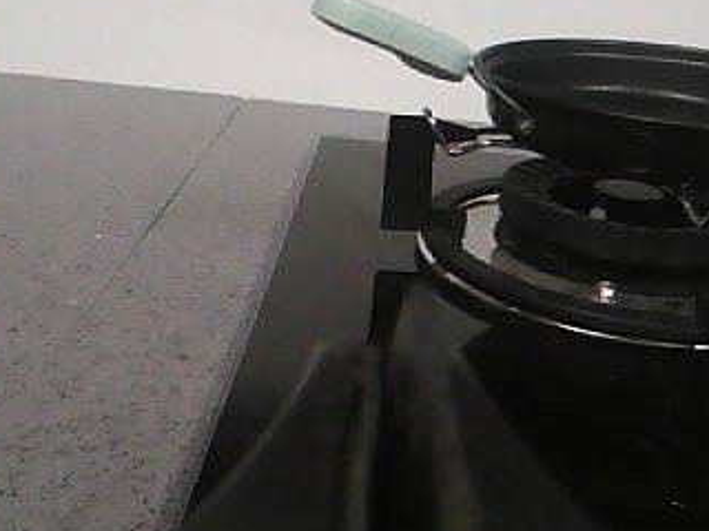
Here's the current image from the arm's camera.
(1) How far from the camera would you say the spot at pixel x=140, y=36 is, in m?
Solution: 0.730 meters
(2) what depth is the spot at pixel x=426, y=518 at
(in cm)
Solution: 9.0 centimeters
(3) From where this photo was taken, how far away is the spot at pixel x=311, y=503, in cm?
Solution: 8.6 centimeters
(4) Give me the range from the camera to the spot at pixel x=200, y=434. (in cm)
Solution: 33.0 centimeters
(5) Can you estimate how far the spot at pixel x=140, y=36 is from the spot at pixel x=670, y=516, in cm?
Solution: 53.4 centimeters
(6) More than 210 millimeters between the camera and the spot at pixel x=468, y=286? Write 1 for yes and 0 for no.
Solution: 1
